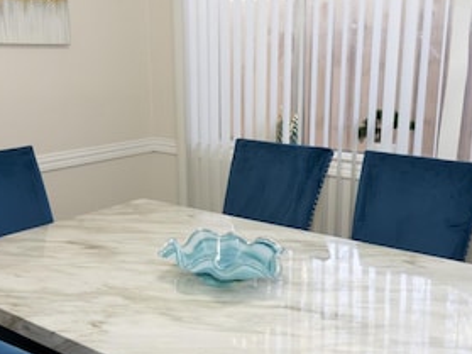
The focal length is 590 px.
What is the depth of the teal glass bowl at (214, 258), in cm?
170.4
